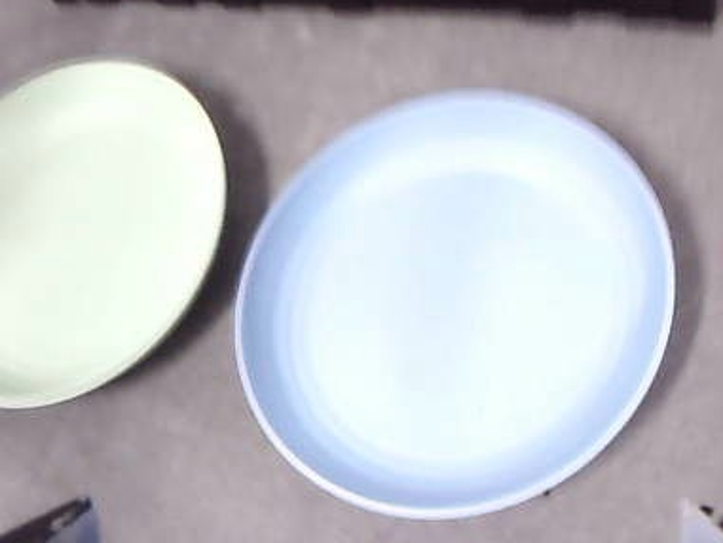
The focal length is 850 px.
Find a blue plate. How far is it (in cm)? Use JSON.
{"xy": [458, 299], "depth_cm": 40.0}
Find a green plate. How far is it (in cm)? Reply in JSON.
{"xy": [65, 228], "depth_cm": 48.4}
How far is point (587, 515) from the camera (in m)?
0.354
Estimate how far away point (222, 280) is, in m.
0.444
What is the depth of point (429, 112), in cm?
41.4
